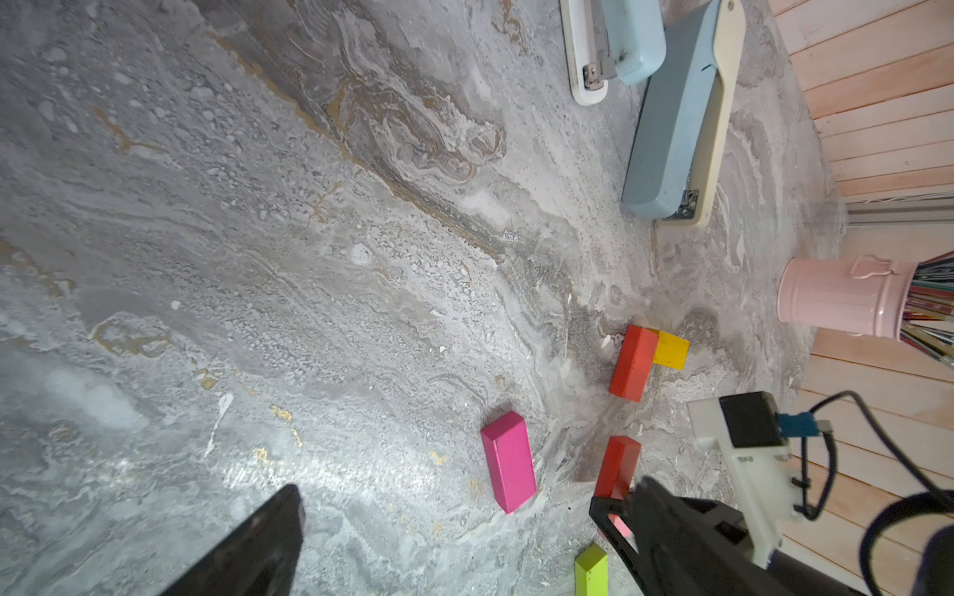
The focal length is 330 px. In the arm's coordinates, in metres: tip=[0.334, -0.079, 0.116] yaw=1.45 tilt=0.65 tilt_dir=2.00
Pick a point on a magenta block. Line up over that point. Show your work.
Magenta block: pixel (505, 433)
Spot straight below the gripper: (367, 381)
Gap right in the image: about 0.083 m
Gap up in the image: about -0.046 m
Image right, in the arm's axes = (cos(yaw), sin(yaw)) = (cos(1.45), sin(1.45)) = (0.121, 0.993)
Image up, in the arm's axes = (-sin(yaw), cos(yaw)) = (-0.993, 0.121)
Move = gap right * image right + gap up * image up = 0.083 * (0.121, 0.993) + (-0.046) * (-0.993, 0.121) = (0.056, 0.077) m
Goal = tip + move = (0.334, -0.079) + (0.056, 0.077) = (0.390, -0.002) m
Length of the move = sqrt(0.056^2 + 0.077^2) = 0.095 m
Lined up to begin with (within 0.02 m)? 0.095 >= 0.02, so no
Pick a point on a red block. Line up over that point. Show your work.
Red block: pixel (637, 352)
Spot straight below the gripper: (367, 381)
Gap right in the image: about 0.220 m
Gap up in the image: about -0.016 m, ignoring height (the point only appears above the landing spot because of the viewpoint)
Image right, in the arm's axes = (cos(yaw), sin(yaw)) = (cos(1.45), sin(1.45)) = (0.121, 0.993)
Image up, in the arm's axes = (-sin(yaw), cos(yaw)) = (-0.993, 0.121)
Move = gap right * image right + gap up * image up = 0.220 * (0.121, 0.993) + (-0.016) * (-0.993, 0.121) = (0.043, 0.217) m
Goal = tip + move = (0.334, -0.079) + (0.043, 0.217) = (0.377, 0.138) m
Length of the move = sqrt(0.043^2 + 0.217^2) = 0.221 m
Lined up to begin with (within 0.02 m)? 0.221 >= 0.02, so no
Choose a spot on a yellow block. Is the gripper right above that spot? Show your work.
Yellow block: pixel (674, 346)
Spot straight below the gripper: (367, 381)
Gap right in the image: about 0.277 m
Gap up in the image: about -0.019 m, ignoring height (the point only appears above the landing spot because of the viewpoint)
Image right, in the arm's axes = (cos(yaw), sin(yaw)) = (cos(1.45), sin(1.45)) = (0.121, 0.993)
Image up, in the arm's axes = (-sin(yaw), cos(yaw)) = (-0.993, 0.121)
Move = gap right * image right + gap up * image up = 0.277 * (0.121, 0.993) + (-0.019) * (-0.993, 0.121) = (0.052, 0.273) m
Goal = tip + move = (0.334, -0.079) + (0.052, 0.273) = (0.386, 0.194) m
Length of the move = sqrt(0.052^2 + 0.273^2) = 0.278 m
Lined up (within 0.02 m)? 0.278 >= 0.02, so no
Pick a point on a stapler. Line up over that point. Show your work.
Stapler: pixel (687, 106)
Spot straight below the gripper: (367, 381)
Gap right in the image: about 0.220 m
Gap up in the image: about 0.158 m
Image right, in the arm's axes = (cos(yaw), sin(yaw)) = (cos(1.45), sin(1.45)) = (0.121, 0.993)
Image up, in the arm's axes = (-sin(yaw), cos(yaw)) = (-0.993, 0.121)
Move = gap right * image right + gap up * image up = 0.220 * (0.121, 0.993) + 0.158 * (-0.993, 0.121) = (-0.130, 0.238) m
Goal = tip + move = (0.334, -0.079) + (-0.130, 0.238) = (0.204, 0.159) m
Length of the move = sqrt((-0.130)^2 + 0.238^2) = 0.271 m
Lined up to begin with (within 0.02 m)? 0.271 >= 0.02, so no
